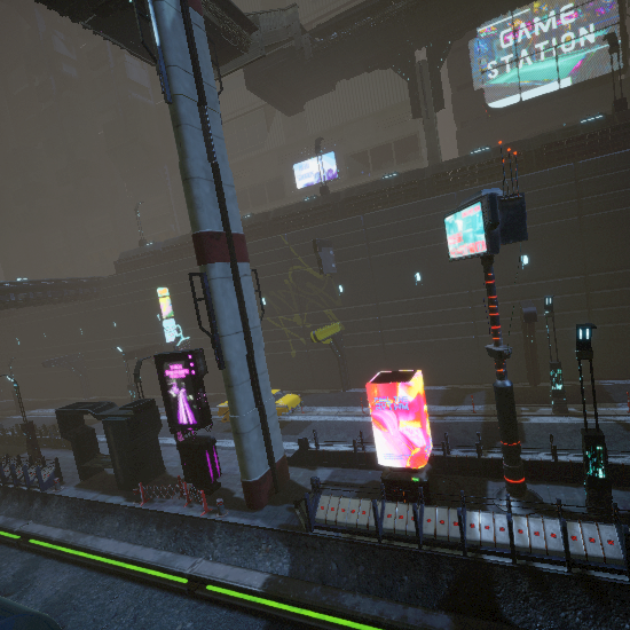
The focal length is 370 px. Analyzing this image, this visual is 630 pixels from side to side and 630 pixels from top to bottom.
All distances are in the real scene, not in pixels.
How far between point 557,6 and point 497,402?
3177 cm

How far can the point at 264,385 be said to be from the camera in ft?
47.6

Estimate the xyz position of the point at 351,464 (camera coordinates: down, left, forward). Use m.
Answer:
(6.28, -1.55, 15.26)

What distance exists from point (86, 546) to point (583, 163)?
28.3m

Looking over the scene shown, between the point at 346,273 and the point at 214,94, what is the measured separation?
14.0 metres

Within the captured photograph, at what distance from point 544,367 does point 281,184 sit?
34.3m

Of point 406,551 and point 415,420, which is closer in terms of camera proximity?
point 406,551

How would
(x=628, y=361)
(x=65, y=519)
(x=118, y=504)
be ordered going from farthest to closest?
(x=628, y=361)
(x=65, y=519)
(x=118, y=504)

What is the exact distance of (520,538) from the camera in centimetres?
924

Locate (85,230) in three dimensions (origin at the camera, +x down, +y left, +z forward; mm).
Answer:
(-13181, 35838, 59704)

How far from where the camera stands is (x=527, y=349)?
20.7m

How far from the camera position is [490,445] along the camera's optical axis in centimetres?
1498

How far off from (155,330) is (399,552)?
3064 cm

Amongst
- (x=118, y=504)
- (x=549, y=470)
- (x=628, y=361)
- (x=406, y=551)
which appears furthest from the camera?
(x=628, y=361)

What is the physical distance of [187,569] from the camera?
11.7m

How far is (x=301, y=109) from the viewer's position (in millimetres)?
31211

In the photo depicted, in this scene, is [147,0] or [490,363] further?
[490,363]

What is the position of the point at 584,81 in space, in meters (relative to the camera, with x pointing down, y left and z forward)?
(-17.00, -19.71, 25.85)

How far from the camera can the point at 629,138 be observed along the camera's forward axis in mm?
17915

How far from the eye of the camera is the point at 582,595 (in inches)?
322

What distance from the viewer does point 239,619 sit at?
1039 centimetres

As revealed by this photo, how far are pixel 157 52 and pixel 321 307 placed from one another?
17624mm

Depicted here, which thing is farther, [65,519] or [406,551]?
[65,519]
